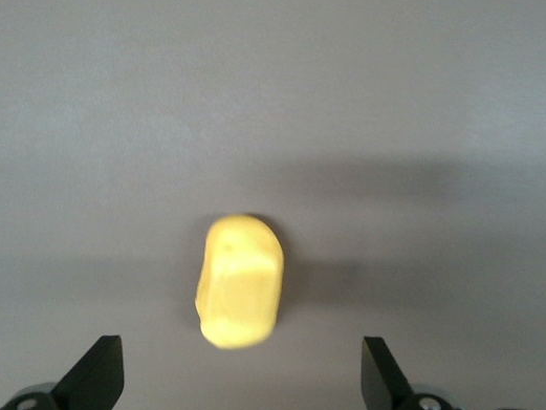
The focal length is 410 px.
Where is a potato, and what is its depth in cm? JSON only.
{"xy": [239, 295], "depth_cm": 25.8}
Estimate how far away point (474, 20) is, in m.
0.276
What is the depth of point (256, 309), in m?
0.262
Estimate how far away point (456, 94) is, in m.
0.283
